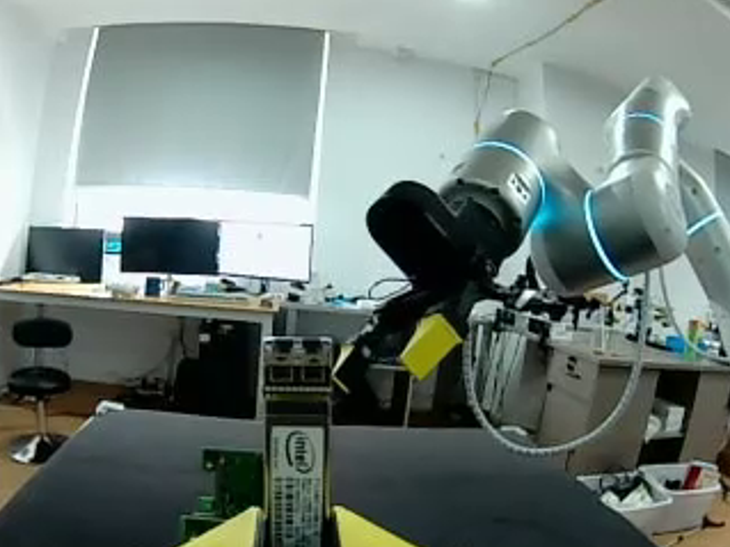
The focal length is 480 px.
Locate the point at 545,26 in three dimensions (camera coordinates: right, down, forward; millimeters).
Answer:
(1164, -1551, 2579)

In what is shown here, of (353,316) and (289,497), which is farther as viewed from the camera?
(353,316)

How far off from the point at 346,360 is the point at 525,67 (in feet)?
11.18

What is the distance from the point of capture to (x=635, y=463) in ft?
6.13

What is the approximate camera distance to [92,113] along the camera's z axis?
2.77 metres

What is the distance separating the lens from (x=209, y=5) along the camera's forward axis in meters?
2.64

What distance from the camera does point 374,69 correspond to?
3055 mm

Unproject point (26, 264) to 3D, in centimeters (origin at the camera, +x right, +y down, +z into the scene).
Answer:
(-224.4, -12.5, 265.5)

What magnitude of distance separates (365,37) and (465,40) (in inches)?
26.78

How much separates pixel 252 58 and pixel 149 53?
2.347 ft

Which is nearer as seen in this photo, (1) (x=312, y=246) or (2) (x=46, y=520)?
(2) (x=46, y=520)

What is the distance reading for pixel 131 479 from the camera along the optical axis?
0.45 metres

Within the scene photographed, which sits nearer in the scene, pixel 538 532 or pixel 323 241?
pixel 538 532

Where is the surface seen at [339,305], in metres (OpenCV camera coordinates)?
(-0.138, 0.176, 2.653)

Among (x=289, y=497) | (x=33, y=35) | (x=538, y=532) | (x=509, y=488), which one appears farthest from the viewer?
(x=33, y=35)

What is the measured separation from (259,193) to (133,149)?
897 mm

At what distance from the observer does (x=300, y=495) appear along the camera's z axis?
10.4cm

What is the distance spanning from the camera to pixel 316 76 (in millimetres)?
2986

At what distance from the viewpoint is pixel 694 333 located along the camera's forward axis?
1.98m

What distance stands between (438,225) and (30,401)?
2967mm

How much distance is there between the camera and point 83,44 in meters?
2.74

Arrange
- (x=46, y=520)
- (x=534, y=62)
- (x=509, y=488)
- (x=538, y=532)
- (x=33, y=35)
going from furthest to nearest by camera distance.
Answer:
(x=534, y=62), (x=33, y=35), (x=509, y=488), (x=538, y=532), (x=46, y=520)

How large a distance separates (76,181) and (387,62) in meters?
2.24
